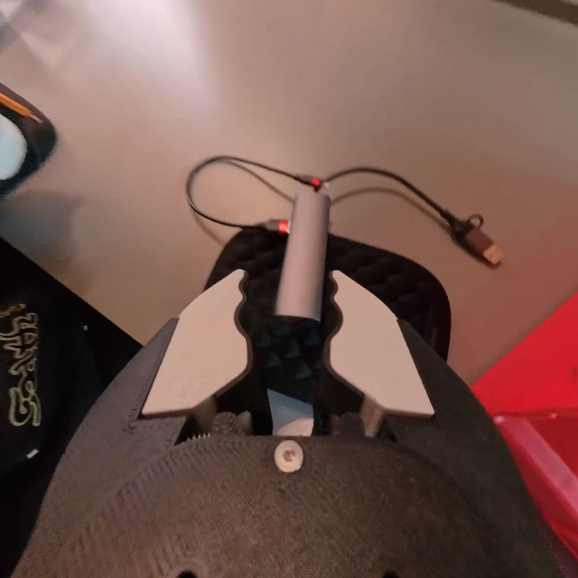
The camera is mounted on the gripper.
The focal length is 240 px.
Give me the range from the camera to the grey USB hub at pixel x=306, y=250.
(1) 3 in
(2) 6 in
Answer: (2)
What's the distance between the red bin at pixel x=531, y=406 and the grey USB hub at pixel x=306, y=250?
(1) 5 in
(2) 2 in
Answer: (1)
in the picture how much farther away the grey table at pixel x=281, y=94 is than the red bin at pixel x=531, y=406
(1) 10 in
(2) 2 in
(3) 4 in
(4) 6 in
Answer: (4)
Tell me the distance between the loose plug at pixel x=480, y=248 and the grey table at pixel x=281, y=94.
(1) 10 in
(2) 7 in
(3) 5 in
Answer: (1)
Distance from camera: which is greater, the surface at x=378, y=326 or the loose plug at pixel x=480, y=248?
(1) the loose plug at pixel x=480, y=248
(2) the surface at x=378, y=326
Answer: (1)
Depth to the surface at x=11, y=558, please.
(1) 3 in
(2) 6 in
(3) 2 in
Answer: (2)
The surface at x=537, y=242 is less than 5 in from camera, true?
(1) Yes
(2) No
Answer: (2)
